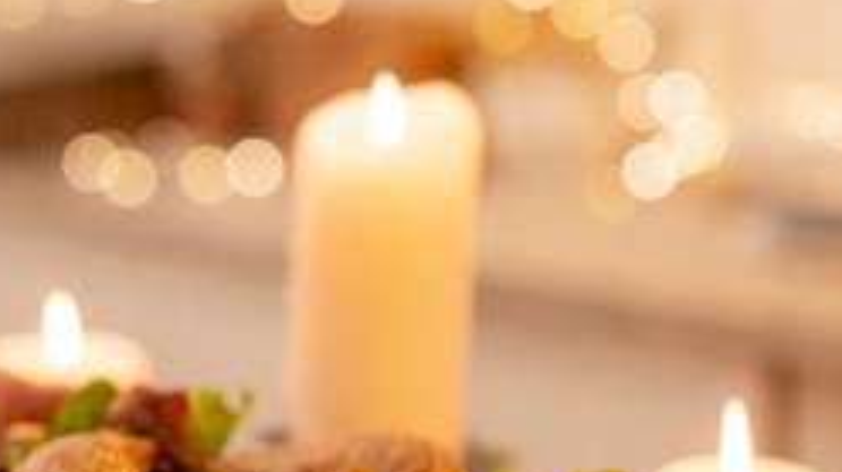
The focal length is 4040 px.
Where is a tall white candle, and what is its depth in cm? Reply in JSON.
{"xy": [385, 263], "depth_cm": 163.2}
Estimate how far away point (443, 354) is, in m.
1.646
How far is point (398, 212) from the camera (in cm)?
163.6
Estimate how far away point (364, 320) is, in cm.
163.3
